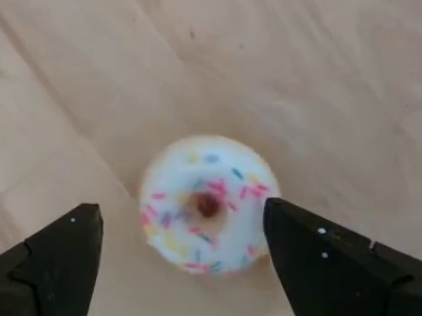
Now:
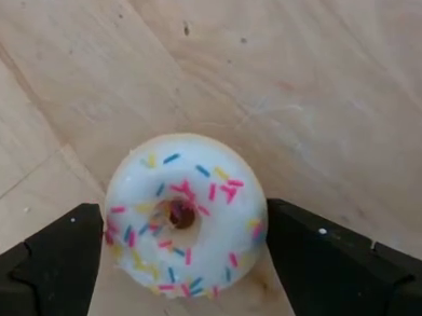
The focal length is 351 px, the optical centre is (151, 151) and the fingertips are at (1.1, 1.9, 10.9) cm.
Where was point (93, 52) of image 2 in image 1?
[108, 52]
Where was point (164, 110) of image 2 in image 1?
[171, 104]
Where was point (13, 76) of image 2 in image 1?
[33, 72]
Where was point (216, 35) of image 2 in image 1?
[218, 40]
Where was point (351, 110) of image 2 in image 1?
[331, 108]
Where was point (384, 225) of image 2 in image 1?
[356, 205]
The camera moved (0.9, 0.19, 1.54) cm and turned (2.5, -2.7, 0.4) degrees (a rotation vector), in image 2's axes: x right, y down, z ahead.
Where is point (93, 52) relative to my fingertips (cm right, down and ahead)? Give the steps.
Same point in image 1: (108, 52)
Lens distortion: small
Corrected for the turn = (108, 52) rotated by (-2.5, 2.7, -0.4) degrees = (124, 69)
Parallax in x = 124 − 93 = 31 px
Pixels from centre = 124 − 151 = -27 px
Depth = (focal length × move right − pixels from centre × move ahead) / parallax = (351 × 0.9 − (-27) × 1.54) / 31 = (315.9 − (-41.58)) / 31 = 357.48 / 31 = 11.5 cm
Right of the camera = (x − centre x) × depth / focal length = (93 − 151) × 11.5 / 351 = -1.9 cm
Down from the camera = (y − centre y) × depth / focal length = (52 − 151) × 11.5 / 351 = -3.2 cm
Offset = (right, down, depth) − fingertips = (-1.9, -3.2, 11.5) − (1.1, 1.9, 10.9) = (-3.0, -5.1, 0.6) cm
Would closing now pinch that exact spot? no
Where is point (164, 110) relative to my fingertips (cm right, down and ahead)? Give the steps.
Same point in image 1: (171, 104)
Lens distortion: small
Corrected for the turn = (171, 104) rotated by (-2.5, 2.7, -0.4) degrees = (187, 119)
Parallax in x = 187 − 164 = 23 px
Pixels from centre = 187 − 151 = 36 px
Depth = (focal length × move right − pixels from centre × move ahead) / parallax = (351 × 0.9 − 36 × 1.54) / 23 = (315.9 − 55.44) / 23 = 260.46 / 23 = 11.3 cm
Right of the camera = (x − centre x) × depth / focal length = (164 − 151) × 11.3 / 351 = 0.4 cm
Down from the camera = (y − centre y) × depth / focal length = (110 − 151) × 11.3 / 351 = -1.3 cm
Offset = (right, down, depth) − fingertips = (0.4, -1.3, 11.3) − (1.1, 1.9, 10.9) = (-0.7, -3.2, 0.4) cm
Would closing now pinch that exact spot? no
